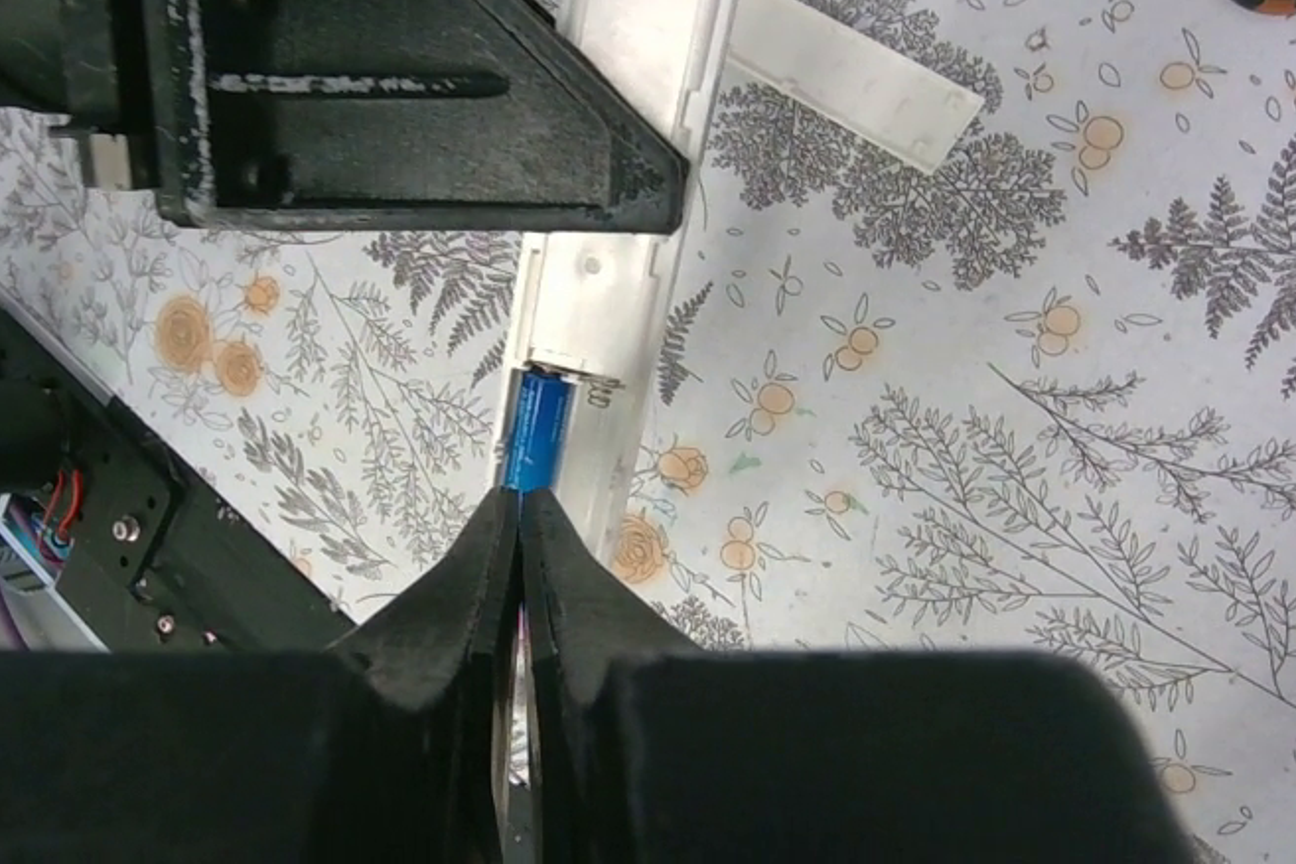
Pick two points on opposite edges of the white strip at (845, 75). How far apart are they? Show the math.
Actual span ≈ 2.9 cm
Edges: (825, 115), (865, 38)
Span in the image = √((865 - 825)² + (115 - 38)²) = 87 px
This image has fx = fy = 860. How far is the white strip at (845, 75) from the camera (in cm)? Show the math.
Depth = focal length · actual span / span in the image = 860 · 2.9 / 87 = 28.7 cm
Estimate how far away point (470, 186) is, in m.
0.148
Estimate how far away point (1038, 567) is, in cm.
28.2
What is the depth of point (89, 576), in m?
0.474
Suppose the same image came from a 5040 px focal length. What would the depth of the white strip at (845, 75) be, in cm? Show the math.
Depth = focal length · actual span / span in the image = 5040 · 2.9 / 87 = 168.0 cm
